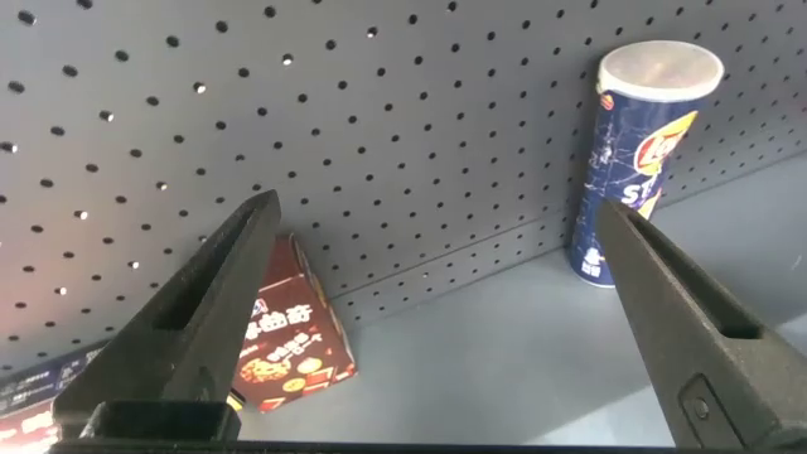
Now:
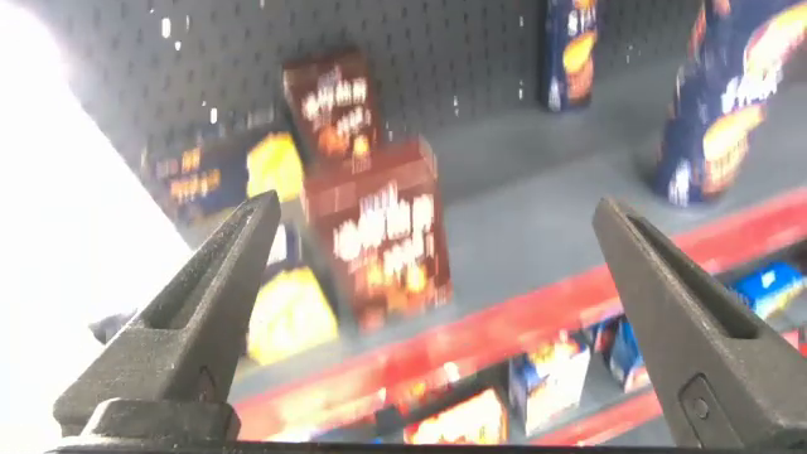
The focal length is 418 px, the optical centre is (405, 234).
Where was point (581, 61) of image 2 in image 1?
hidden
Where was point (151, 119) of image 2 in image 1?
out of view
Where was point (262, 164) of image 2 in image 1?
hidden
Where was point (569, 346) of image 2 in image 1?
out of view
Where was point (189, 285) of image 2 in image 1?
on the gripper
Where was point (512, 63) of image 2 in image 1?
[530, 220]
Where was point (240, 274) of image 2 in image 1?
on the gripper
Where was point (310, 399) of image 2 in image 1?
out of view
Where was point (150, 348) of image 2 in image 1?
on the gripper
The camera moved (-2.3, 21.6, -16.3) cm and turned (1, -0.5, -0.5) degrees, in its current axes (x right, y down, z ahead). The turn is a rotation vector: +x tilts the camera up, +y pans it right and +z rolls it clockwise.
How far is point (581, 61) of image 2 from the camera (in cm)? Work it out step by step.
Same point in image 1: hidden, so can't triangulate
Depth ≈ 50.2 cm
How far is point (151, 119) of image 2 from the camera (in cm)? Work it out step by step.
Same point in image 1: out of view, so can't triangulate
Depth ≈ 41.3 cm
